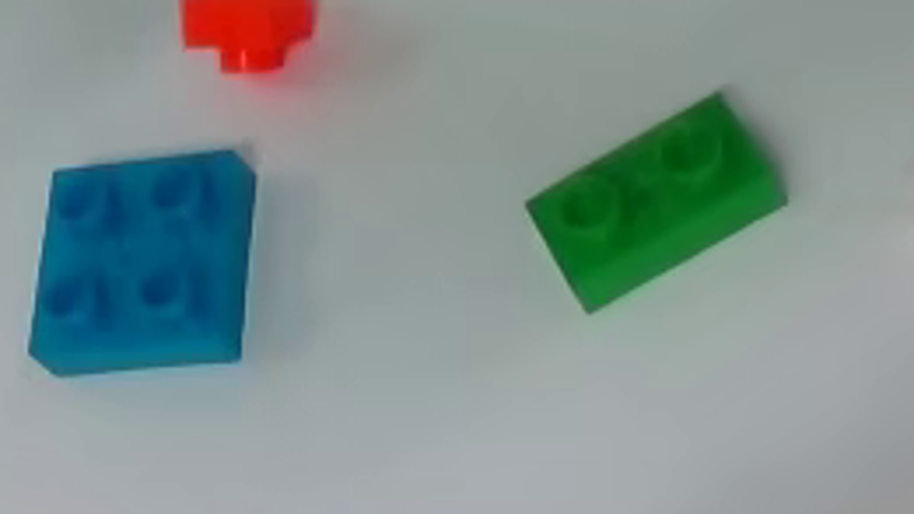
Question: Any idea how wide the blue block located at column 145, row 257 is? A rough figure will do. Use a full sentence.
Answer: In reality, the blue block located at column 145, row 257 is 32 mm wide.

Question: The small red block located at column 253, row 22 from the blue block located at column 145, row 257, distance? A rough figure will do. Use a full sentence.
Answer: The real-world distance between the small red block located at column 253, row 22 and the blue block located at column 145, row 257 is approximately 40 mm.

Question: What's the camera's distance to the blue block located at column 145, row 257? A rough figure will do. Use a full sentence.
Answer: From where the picture was taken, the blue block located at column 145, row 257 is about 313 mm away.

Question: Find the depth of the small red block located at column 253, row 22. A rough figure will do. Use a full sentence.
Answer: The small red block located at column 253, row 22 lies at roughly 325 mm from the camera.

